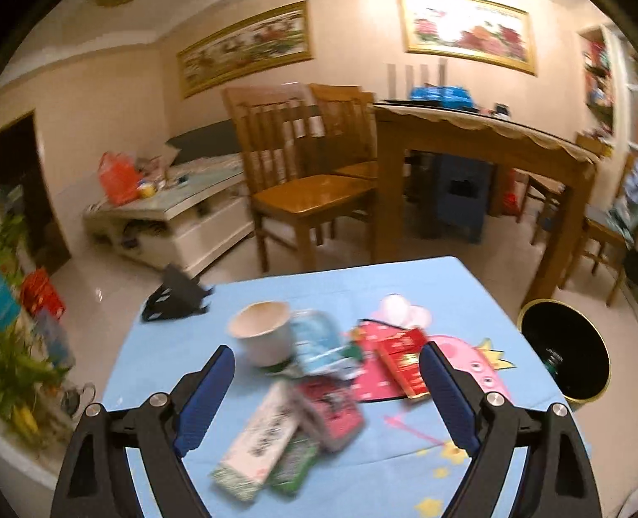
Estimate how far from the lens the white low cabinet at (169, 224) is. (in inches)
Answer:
I'd say 45.7 inches.
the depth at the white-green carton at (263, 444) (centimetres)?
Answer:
Maybe 18.7 centimetres.
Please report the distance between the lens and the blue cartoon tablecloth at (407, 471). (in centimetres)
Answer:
I'd estimate 16.4 centimetres.
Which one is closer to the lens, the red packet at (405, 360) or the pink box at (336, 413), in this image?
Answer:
It looks like the pink box is nearer.
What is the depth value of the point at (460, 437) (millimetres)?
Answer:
The point at (460, 437) sits about 59 millimetres away.
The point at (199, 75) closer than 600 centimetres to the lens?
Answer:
Yes
